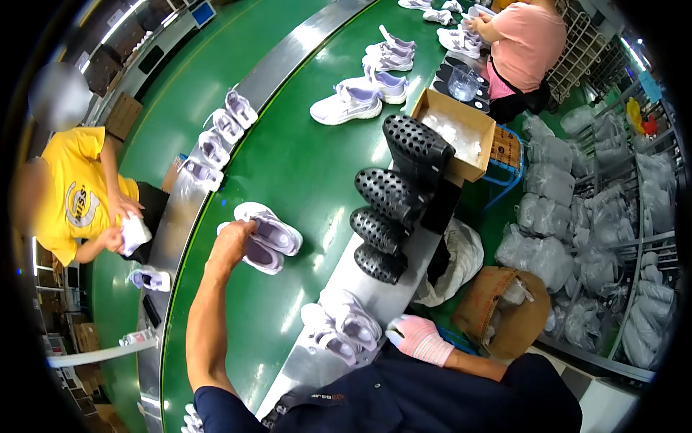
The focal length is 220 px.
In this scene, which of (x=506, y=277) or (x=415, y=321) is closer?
(x=415, y=321)

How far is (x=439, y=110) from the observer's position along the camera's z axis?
0.663 m

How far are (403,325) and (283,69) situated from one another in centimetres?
101.4

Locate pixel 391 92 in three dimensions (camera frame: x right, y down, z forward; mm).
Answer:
(133, -450, 684)

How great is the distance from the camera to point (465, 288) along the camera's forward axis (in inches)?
50.65

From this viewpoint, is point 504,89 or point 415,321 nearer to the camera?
point 415,321

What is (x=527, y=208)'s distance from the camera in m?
1.080

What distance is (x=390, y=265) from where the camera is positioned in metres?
0.505

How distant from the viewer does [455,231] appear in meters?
1.132

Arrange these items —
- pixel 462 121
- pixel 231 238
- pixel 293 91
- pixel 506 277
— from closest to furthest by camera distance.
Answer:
1. pixel 231 238
2. pixel 462 121
3. pixel 293 91
4. pixel 506 277

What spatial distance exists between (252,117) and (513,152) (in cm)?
112.1

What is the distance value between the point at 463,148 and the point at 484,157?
0.291 ft

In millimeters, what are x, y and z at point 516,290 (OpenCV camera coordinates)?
(921, 409, 956)

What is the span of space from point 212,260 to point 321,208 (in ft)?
1.403

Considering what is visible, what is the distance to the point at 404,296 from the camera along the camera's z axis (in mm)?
600

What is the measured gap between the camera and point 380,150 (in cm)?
74.5

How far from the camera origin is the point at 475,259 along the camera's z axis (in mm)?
1156

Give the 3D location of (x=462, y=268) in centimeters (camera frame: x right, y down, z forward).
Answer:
(59.1, 27.0, 108.3)

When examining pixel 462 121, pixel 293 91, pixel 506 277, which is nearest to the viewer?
pixel 462 121

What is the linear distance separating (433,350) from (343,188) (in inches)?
21.80

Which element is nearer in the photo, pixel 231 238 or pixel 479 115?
pixel 231 238

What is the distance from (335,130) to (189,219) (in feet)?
2.214

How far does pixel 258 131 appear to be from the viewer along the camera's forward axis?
768mm
